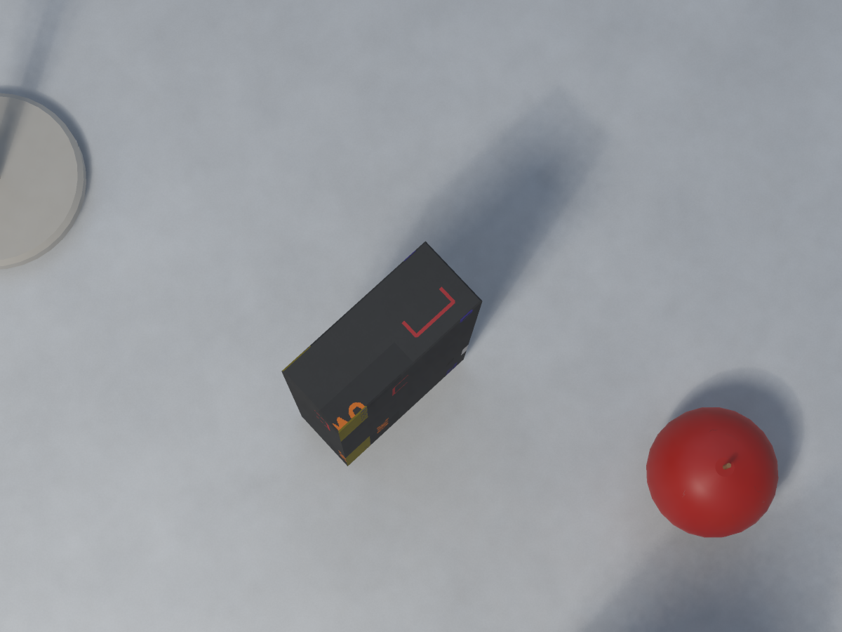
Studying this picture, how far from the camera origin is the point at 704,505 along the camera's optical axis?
2.757ft

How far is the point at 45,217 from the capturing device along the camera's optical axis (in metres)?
0.909

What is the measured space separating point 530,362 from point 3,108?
1.137 feet

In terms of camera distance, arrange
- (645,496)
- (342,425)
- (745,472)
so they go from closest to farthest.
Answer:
(342,425) < (745,472) < (645,496)

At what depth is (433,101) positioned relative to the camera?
3.090ft

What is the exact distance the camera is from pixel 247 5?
0.950m

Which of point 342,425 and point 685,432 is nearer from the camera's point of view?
point 342,425

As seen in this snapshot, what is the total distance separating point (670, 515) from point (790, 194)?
0.712 ft

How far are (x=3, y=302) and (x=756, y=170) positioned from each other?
1.497ft

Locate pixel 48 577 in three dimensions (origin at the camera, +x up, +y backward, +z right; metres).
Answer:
(-0.149, -0.885, -0.213)

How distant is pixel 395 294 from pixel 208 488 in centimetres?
22.5

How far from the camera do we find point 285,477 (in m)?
0.899

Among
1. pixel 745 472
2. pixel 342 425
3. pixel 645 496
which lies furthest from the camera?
pixel 645 496

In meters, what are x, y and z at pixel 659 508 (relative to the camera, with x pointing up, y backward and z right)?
(-0.108, -0.869, 0.133)

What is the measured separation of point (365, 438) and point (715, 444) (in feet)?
0.624

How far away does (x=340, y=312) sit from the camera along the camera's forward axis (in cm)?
91.7

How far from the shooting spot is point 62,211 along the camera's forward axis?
35.82 inches

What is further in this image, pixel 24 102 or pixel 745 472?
pixel 24 102

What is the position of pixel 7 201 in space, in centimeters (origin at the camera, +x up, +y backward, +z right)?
(6.7, -91.0, -24.3)

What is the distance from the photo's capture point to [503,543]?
2.935 feet

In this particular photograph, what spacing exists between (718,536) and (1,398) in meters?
0.418

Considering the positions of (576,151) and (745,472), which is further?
(576,151)

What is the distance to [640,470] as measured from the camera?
90.4 cm
